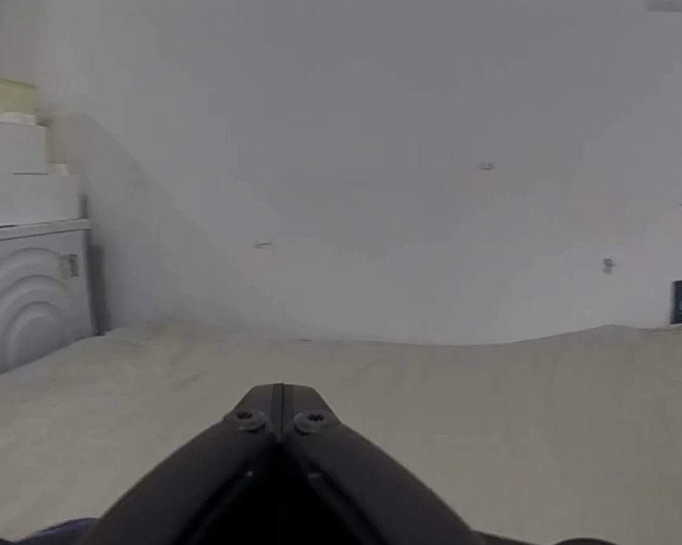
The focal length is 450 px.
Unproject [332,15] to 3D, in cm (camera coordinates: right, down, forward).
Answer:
(-1.0, -73.7, 114.6)

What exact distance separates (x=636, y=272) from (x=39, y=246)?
1703mm

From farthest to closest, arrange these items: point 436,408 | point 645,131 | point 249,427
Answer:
point 645,131, point 436,408, point 249,427

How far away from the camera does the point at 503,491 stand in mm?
544

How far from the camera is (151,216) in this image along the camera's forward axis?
54.08 inches

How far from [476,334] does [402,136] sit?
1.913ft

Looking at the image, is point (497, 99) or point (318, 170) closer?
point (497, 99)

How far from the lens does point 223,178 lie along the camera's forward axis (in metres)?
1.30

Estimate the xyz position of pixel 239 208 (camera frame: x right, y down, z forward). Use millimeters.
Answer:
(-304, -190, 1305)

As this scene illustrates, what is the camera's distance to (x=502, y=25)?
3.480 feet

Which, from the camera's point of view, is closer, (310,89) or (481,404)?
(481,404)

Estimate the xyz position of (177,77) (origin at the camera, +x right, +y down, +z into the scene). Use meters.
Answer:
(-0.522, -0.619, 1.273)

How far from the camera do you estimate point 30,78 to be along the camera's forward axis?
1402mm

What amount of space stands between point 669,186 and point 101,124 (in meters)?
1.83

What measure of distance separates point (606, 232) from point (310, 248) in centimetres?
84.0

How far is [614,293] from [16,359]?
1657 millimetres

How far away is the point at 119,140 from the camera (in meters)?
1.35

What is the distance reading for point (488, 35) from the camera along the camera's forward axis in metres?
1.07

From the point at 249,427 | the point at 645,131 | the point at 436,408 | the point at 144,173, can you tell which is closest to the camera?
the point at 249,427

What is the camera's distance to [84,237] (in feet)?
4.27

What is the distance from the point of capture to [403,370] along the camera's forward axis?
1.00m

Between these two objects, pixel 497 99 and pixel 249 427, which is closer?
pixel 249 427

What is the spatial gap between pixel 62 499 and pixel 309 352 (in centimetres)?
71.6
